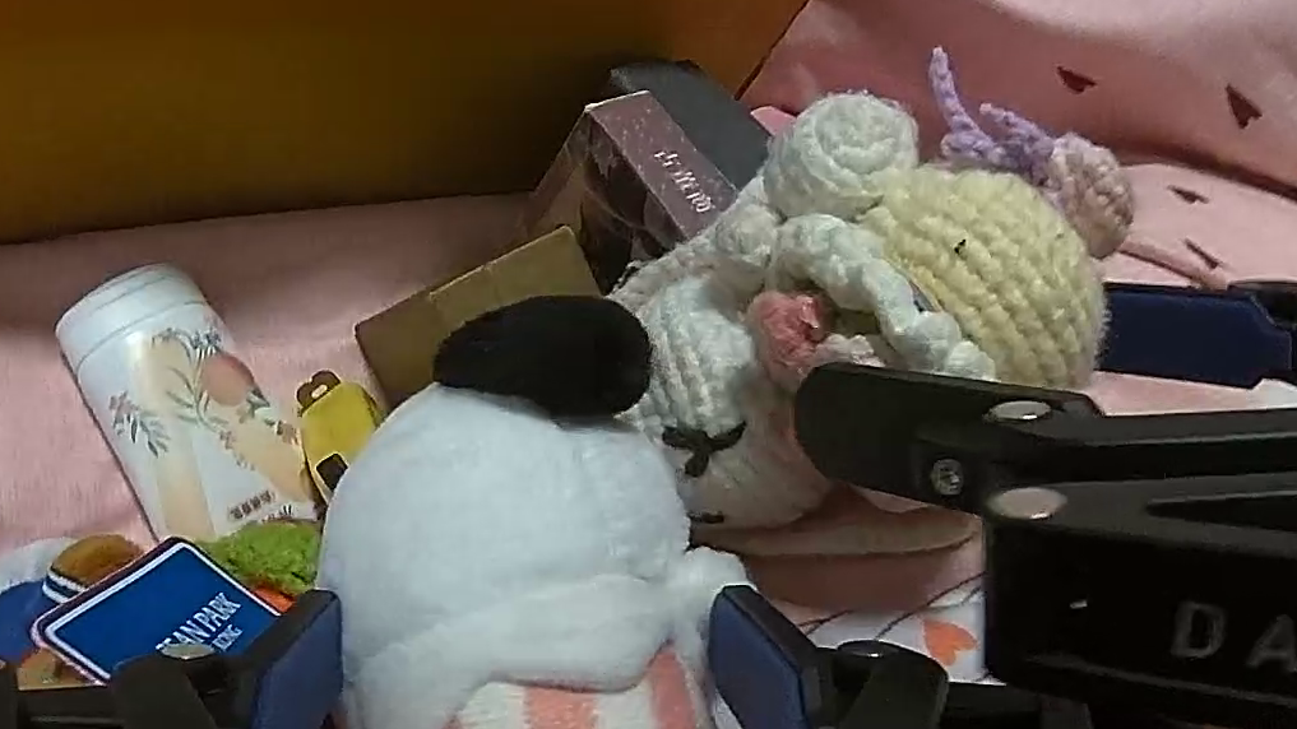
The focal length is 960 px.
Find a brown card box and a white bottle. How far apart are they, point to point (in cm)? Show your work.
Brown card box: pixel (401, 344), depth ~ 24.2 cm
White bottle: pixel (209, 459), depth ~ 22.7 cm
Offset across the image ~ 5.5 cm
Depth offset = 24.2 - 22.7 = 1.5 cm
Straight-line distance = sqrt(offset across the image**2 + depth offset**2) = sqrt(5.5**2 + 1.5**2) = 5.7 cm
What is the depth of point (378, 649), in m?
0.13
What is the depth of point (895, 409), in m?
0.13
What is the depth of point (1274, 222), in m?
0.22
